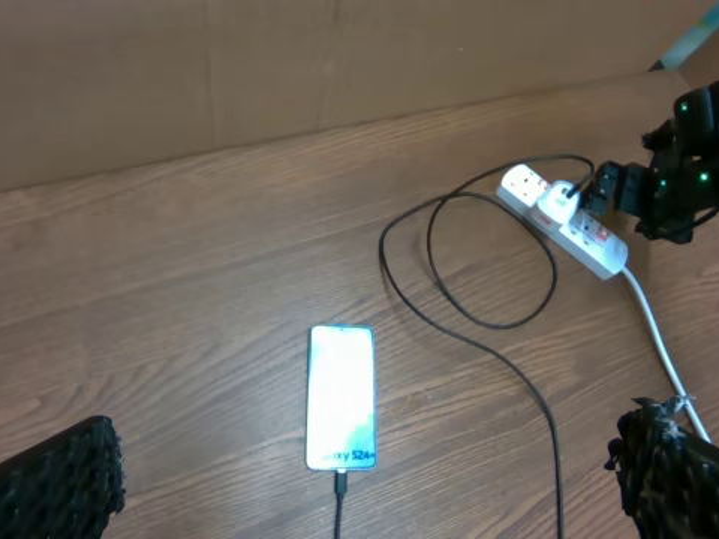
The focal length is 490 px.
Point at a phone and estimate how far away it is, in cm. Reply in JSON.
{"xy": [340, 428], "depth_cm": 53.0}
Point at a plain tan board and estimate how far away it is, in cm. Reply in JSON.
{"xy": [36, 92], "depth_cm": 48.2}
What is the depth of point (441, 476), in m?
0.538
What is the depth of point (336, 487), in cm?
51.0
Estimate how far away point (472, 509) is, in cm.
53.1
